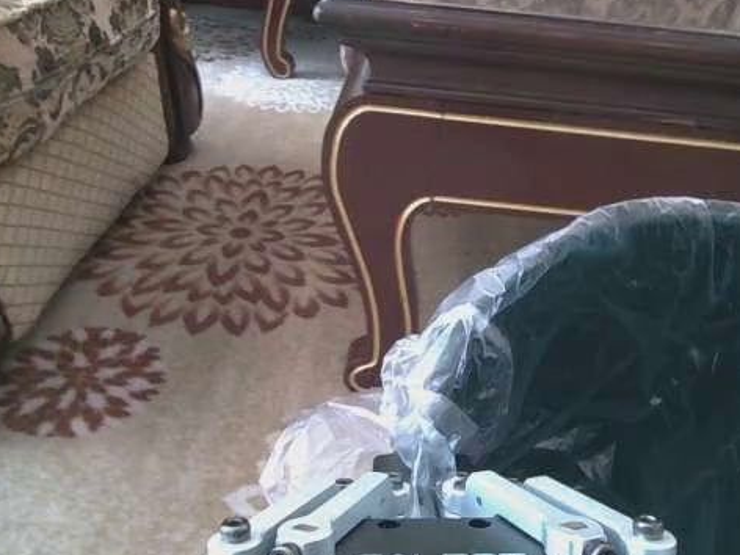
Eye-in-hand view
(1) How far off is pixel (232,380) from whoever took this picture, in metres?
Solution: 0.871 m
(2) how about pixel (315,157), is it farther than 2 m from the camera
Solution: no
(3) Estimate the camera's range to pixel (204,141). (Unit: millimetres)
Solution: 1508 mm
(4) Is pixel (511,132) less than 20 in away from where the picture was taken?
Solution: no
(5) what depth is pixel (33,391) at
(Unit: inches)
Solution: 32.8 in
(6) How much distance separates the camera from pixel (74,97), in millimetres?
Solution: 850 mm
